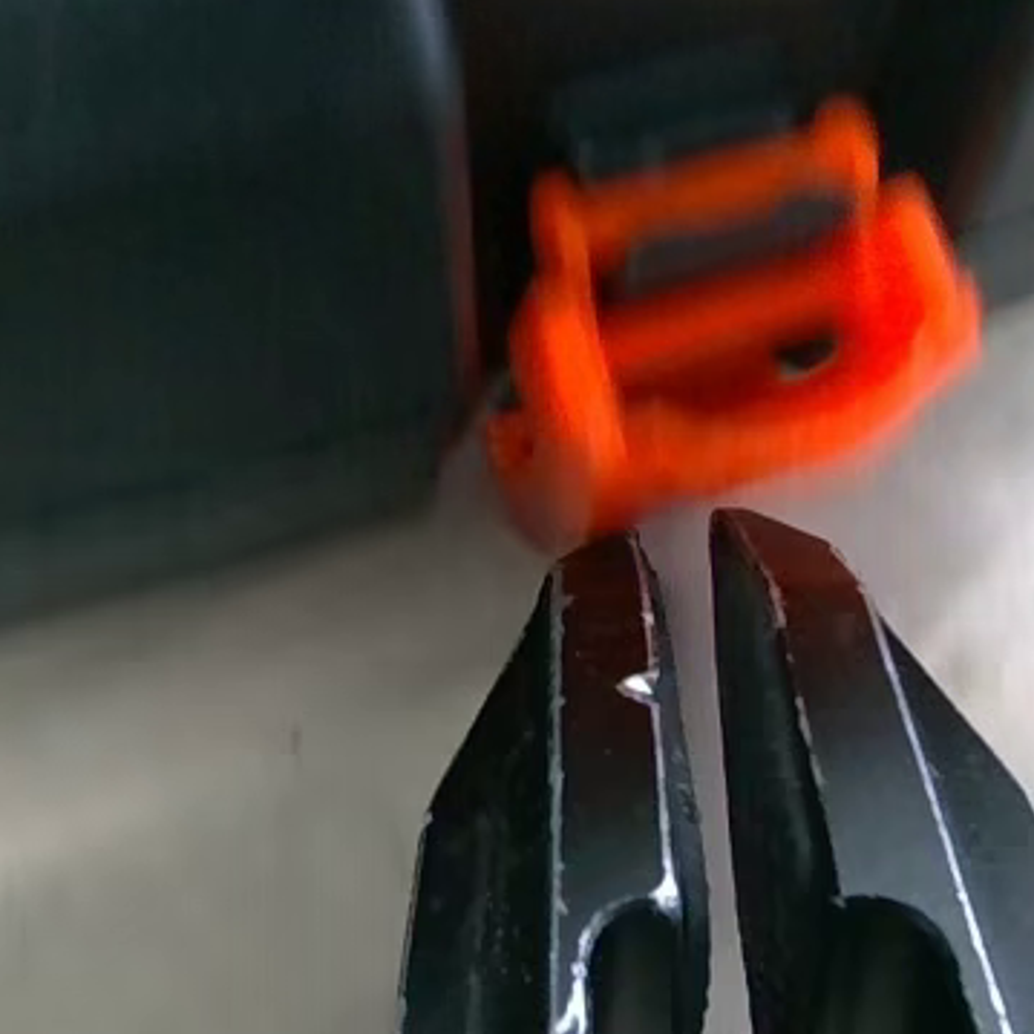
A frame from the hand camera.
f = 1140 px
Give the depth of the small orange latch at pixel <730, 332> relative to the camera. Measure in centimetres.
It's 8.0cm away.

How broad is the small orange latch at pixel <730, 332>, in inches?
Roughly 1.3in.

